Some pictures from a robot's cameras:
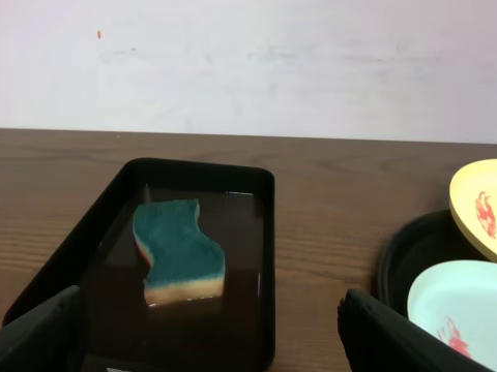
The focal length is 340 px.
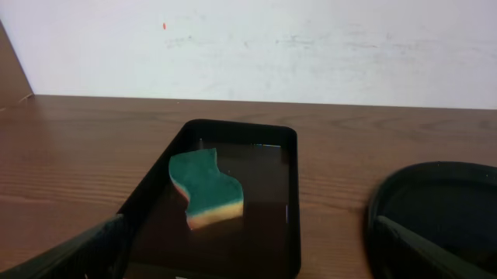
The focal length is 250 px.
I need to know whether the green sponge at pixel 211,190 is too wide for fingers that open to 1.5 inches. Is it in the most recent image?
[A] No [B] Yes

[B]

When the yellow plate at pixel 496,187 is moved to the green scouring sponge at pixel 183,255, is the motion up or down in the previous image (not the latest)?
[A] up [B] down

[B]

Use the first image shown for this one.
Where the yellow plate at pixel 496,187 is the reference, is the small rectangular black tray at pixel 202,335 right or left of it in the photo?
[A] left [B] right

[A]

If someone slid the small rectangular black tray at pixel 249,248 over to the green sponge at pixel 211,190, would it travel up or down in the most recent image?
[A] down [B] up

[B]

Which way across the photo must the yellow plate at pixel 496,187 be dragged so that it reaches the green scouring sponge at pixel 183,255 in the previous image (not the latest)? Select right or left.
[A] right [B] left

[B]

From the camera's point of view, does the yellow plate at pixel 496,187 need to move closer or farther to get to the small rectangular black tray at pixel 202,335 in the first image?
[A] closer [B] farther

[A]

